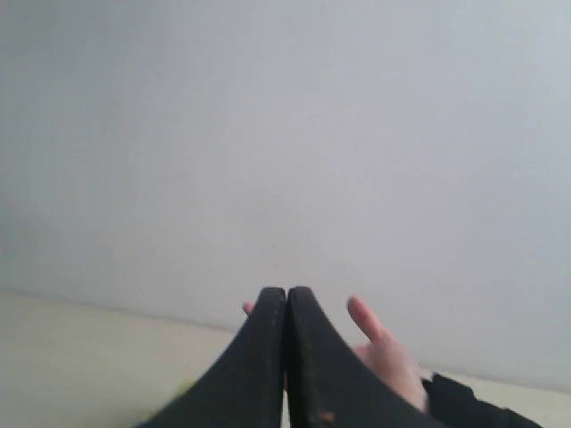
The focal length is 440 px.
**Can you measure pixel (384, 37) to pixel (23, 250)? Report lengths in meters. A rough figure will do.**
around 0.77 meters

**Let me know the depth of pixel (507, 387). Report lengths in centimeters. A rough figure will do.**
around 66 centimeters

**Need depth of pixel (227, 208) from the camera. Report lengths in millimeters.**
around 745 millimeters

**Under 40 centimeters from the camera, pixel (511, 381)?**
nope

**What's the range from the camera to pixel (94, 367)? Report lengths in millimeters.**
around 652 millimeters

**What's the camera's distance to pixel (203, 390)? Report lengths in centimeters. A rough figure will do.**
around 7 centimeters

